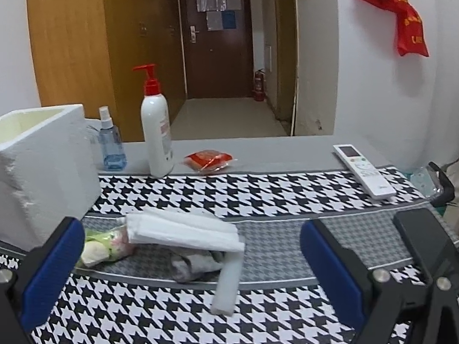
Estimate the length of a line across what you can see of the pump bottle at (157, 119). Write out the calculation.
Actual size ≈ 5.1 cm
Edge pixels: (141, 122), (169, 118)
Apparent size = √((169 − 141)² + (122 − 118)²) = 28 px
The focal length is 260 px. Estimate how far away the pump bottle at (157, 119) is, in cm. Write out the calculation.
Depth = focal length × actual size ÷ apparent size = 260 × 5.1 ÷ 28 = 47.4 cm
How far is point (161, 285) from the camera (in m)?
0.256
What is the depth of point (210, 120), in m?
3.055
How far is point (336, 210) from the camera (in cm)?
33.5
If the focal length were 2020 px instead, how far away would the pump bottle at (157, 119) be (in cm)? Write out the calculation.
Depth = focal length × actual size ÷ apparent size = 2020 × 5.1 ÷ 28 = 367.9 cm
